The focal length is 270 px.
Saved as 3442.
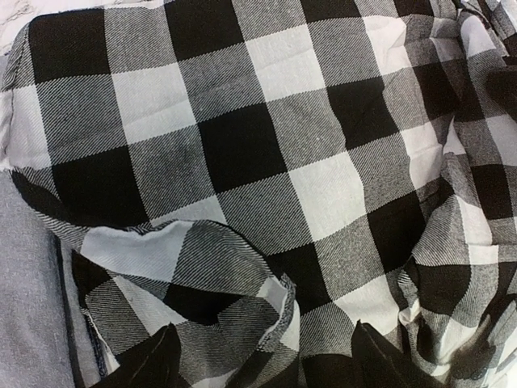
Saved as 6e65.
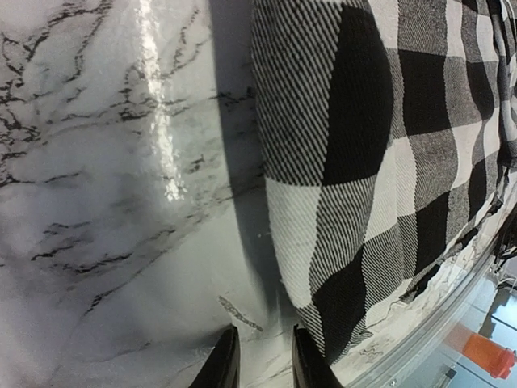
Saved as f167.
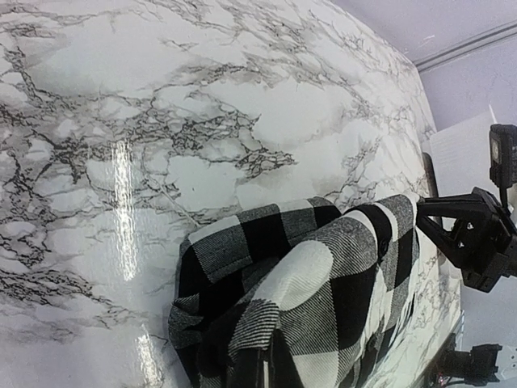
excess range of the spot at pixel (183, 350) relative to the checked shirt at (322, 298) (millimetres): 49
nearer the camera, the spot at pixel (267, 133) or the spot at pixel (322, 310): spot at pixel (322, 310)
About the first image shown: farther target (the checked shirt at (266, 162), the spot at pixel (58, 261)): checked shirt at (266, 162)
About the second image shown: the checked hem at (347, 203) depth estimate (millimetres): 73
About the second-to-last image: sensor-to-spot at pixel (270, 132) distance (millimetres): 65
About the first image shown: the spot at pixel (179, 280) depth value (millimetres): 107
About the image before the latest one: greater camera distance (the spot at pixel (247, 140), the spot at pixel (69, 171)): spot at pixel (247, 140)
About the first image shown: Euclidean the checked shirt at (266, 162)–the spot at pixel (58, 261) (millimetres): 118
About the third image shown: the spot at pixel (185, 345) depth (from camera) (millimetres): 162
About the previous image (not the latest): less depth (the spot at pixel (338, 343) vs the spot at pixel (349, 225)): spot at pixel (349, 225)
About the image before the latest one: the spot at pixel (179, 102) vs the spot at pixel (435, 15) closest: spot at pixel (179, 102)
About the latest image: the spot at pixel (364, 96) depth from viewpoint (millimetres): 378
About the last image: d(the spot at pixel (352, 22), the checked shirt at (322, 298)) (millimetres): 509
